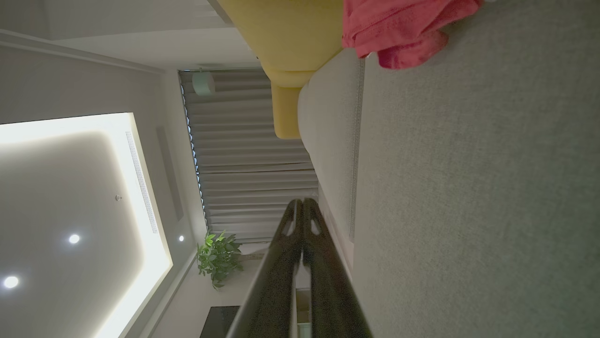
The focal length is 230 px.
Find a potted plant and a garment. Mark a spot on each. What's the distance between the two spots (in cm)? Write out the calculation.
Potted plant: pixel (217, 256), depth: about 331.1 cm
Garment: pixel (390, 26), depth: about 15.2 cm
Offset in the image plane: about 166.4 cm
Depth offset = 331.1 - 15.2 = 315.9 cm
Straight-line distance = sqrt(offset in the image plane^2 + depth offset^2) = sqrt(166.4^2 + 315.9^2) = 357.0 cm
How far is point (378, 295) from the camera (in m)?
0.287
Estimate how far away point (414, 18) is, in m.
0.136
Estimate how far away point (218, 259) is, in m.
3.329
